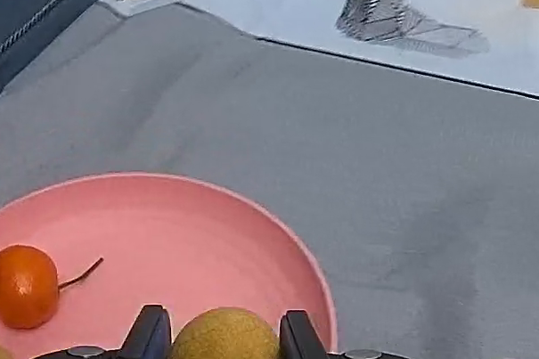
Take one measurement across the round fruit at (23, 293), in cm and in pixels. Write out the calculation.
Actual size ≈ 4.0 cm
Opposite edges: (23, 245), (23, 329)
Apparent size = 329 - 245 = 84 px
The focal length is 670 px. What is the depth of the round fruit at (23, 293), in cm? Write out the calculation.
Depth = focal length * actual size / apparent size = 670 * 4.0 / 84 = 31.9 cm
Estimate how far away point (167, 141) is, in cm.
42.7
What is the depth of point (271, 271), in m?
0.325
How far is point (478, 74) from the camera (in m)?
0.474
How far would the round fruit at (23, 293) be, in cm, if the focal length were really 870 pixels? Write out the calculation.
Depth = focal length * actual size / apparent size = 870 * 4.0 / 84 = 41.4 cm
